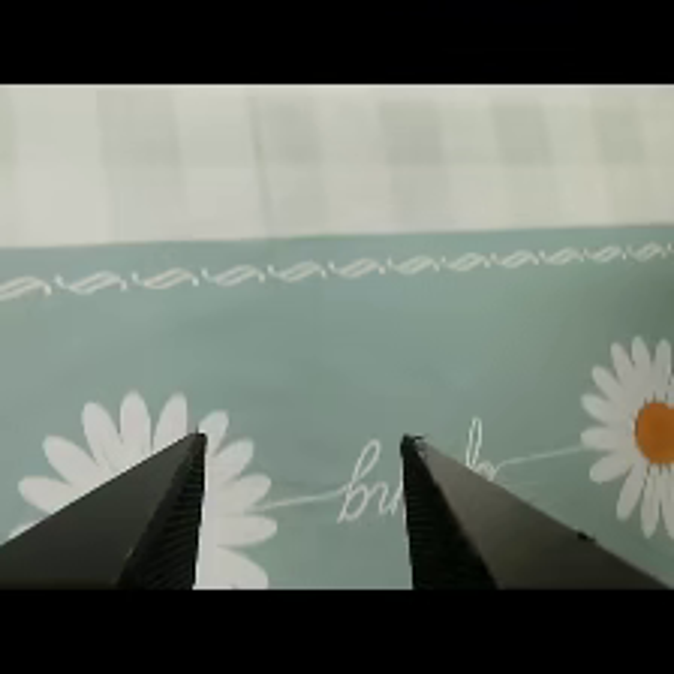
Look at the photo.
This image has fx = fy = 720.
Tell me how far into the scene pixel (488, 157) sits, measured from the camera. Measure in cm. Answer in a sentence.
Its depth is about 43.7 cm.
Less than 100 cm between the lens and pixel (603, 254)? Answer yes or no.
Yes.
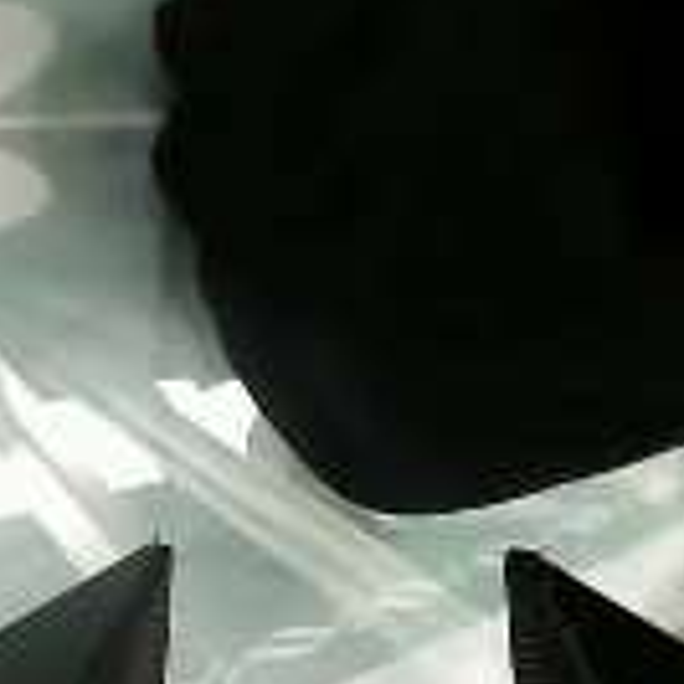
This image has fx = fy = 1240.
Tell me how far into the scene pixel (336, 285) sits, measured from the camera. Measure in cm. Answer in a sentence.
Its depth is about 21.9 cm.
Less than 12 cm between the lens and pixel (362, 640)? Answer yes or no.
No.
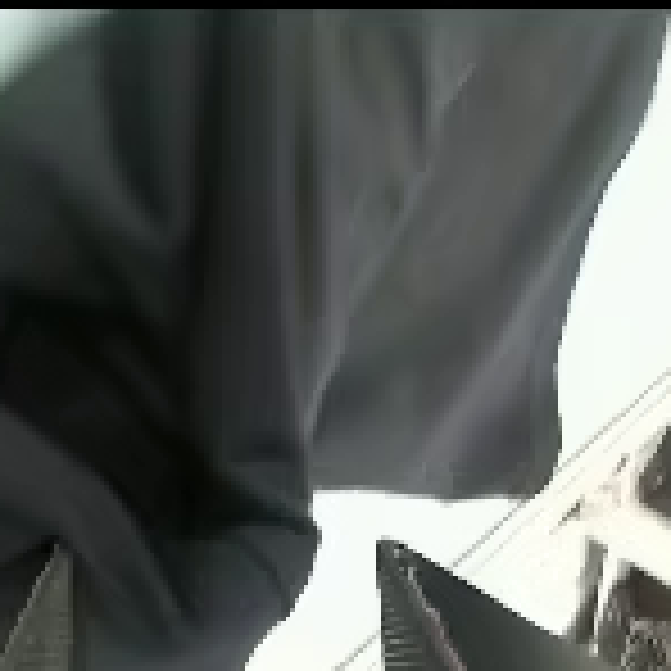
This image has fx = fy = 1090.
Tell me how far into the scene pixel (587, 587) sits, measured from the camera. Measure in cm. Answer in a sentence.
Its depth is about 57.8 cm.
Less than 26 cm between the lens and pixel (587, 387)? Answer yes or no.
No.
